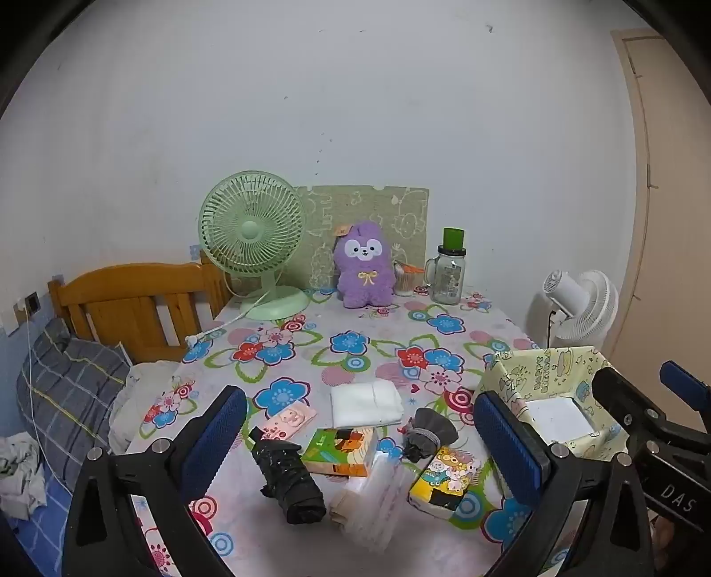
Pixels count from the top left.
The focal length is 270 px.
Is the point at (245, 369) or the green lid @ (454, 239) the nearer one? The point at (245, 369).
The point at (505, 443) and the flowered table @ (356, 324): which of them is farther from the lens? The flowered table @ (356, 324).
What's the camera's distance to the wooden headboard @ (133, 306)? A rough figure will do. 68 cm.
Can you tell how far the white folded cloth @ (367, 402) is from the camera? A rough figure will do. 34 cm.
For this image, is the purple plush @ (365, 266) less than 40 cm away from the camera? No.
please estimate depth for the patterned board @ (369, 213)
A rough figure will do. 70 cm.
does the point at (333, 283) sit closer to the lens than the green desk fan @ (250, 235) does No.
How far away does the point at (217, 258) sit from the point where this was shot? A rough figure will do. 49 cm.
